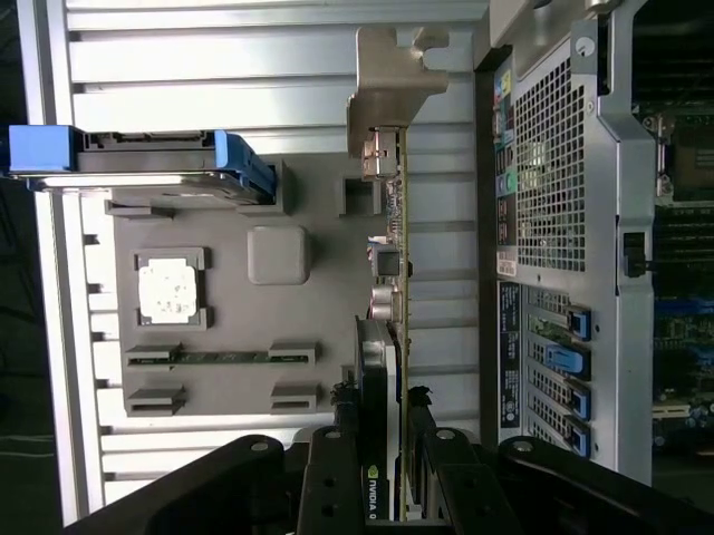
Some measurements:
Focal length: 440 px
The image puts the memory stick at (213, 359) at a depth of 13.2 in.
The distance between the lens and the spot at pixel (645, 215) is 7.5 in.
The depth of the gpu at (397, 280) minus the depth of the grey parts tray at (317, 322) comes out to -8.1 in.
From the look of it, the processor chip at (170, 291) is 13.2 in from the camera.
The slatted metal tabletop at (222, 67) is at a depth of 13.6 in.
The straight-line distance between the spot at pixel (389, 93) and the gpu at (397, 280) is 2.4 in.
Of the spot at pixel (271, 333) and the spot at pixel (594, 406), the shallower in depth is the spot at pixel (594, 406).
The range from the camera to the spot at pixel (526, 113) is 11.1 in.
